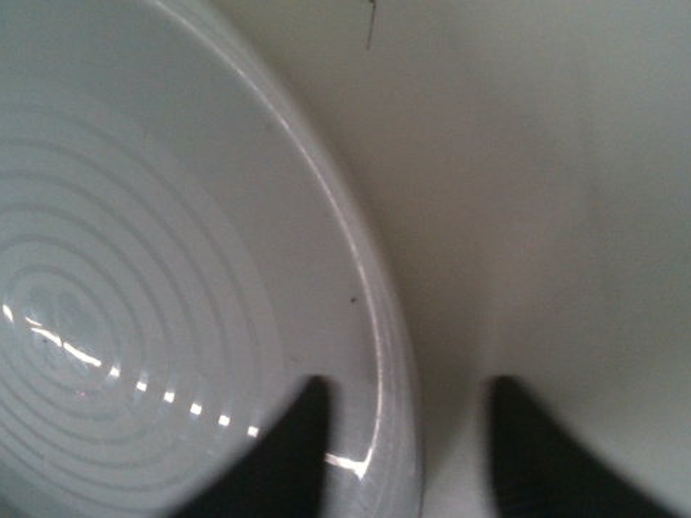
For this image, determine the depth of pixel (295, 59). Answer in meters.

~0.111m

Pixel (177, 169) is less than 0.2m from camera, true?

yes

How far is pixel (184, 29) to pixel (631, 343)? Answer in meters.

~0.092m

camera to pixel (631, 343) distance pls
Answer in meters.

~0.107m

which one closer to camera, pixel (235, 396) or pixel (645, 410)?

pixel (645, 410)

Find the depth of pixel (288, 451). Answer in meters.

~0.096m

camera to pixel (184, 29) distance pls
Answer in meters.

~0.113m

